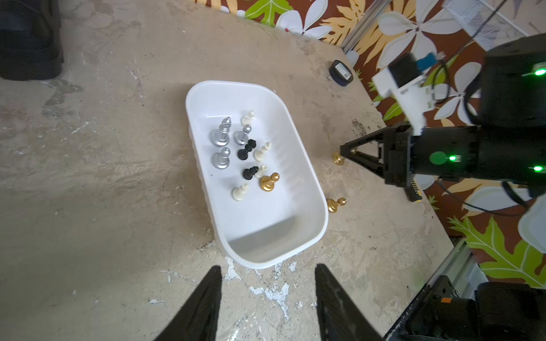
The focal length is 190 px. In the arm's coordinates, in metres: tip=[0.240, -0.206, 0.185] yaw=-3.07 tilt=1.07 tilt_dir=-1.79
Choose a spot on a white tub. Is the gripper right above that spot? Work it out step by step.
White tub: pixel (268, 226)
Where the gripper would land: (204, 281)
Gap right in the picture: about 0.083 m
Gap up in the picture: about 0.070 m
Picture right, in the arm's axes = (cos(yaw), sin(yaw)) = (cos(-3.07), sin(-3.07)) = (-0.997, -0.072)
Picture up, in the arm's axes = (-sin(yaw), cos(yaw)) = (0.072, -0.997)
Move = gap right * picture right + gap up * picture up = 0.083 * (-0.997, -0.072) + 0.070 * (0.072, -0.997) = (-0.078, -0.076) m
Target = tip + move = (0.240, -0.206) + (-0.078, -0.076) = (0.162, -0.282) m
Length of the move = sqrt((-0.078)^2 + (-0.076)^2) = 0.109 m
Lined up (within 0.02 m)? 0.109 >= 0.02, so no
